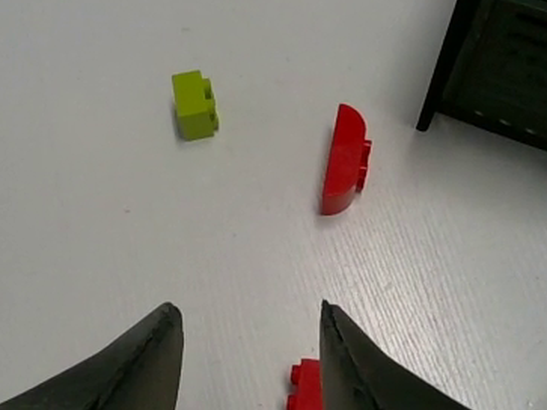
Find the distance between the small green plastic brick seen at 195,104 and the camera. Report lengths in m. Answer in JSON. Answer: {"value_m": 0.371}
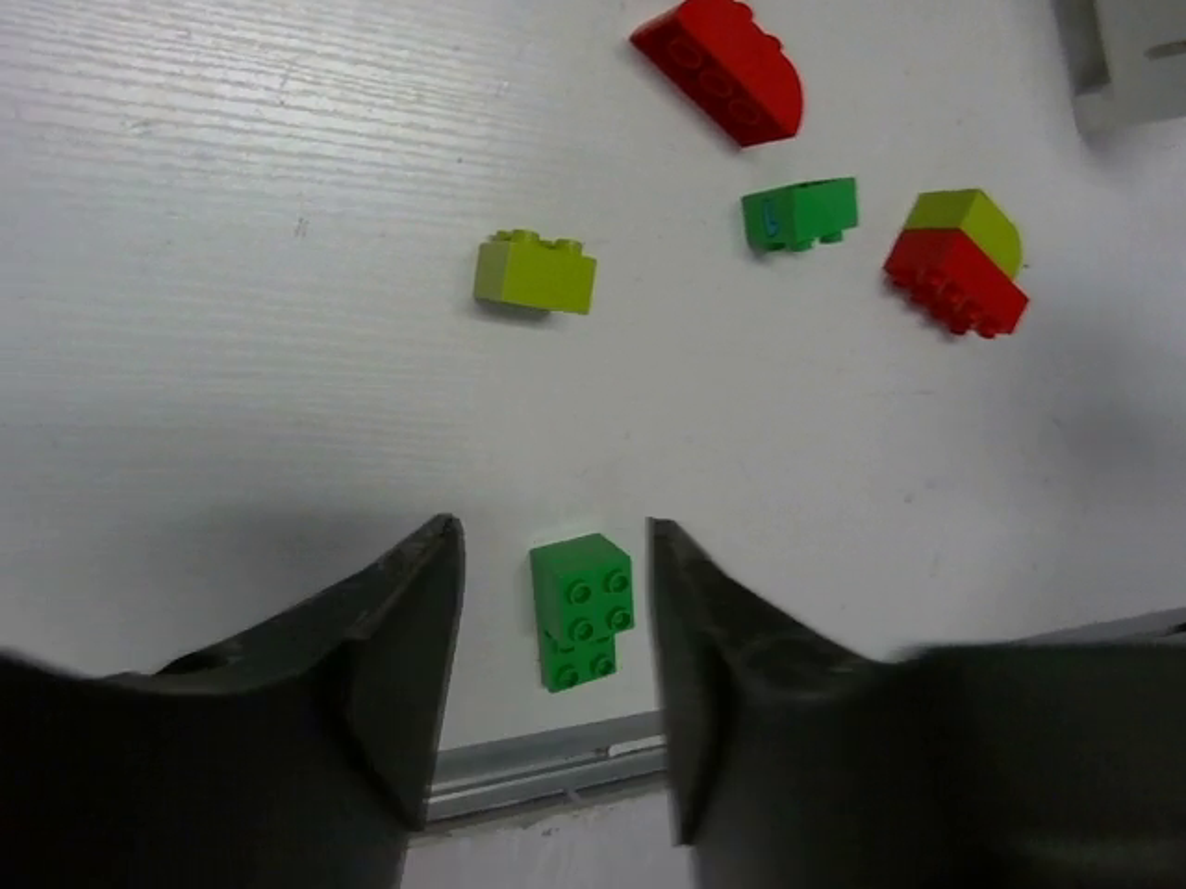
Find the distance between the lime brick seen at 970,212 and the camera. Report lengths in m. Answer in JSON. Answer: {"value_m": 0.311}
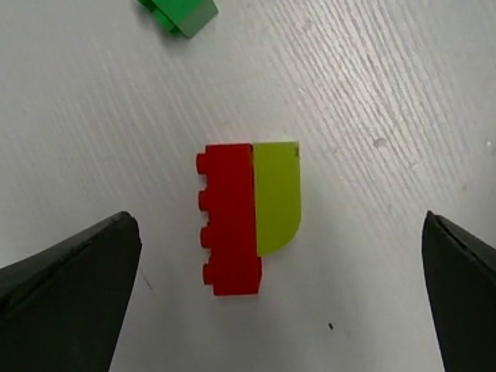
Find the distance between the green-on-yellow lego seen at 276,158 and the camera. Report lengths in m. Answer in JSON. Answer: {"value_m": 0.221}
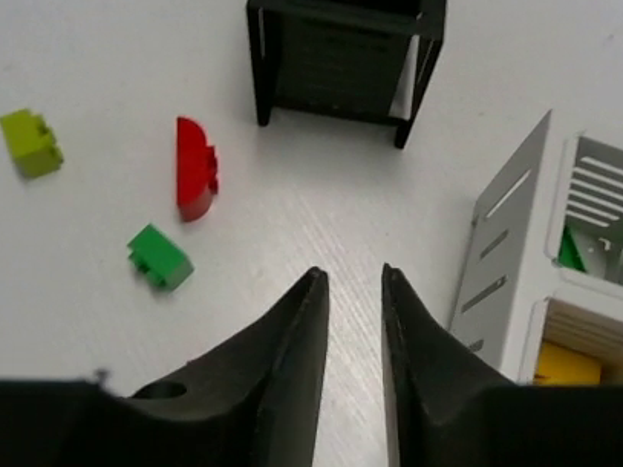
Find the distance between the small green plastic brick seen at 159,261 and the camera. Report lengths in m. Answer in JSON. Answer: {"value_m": 0.357}
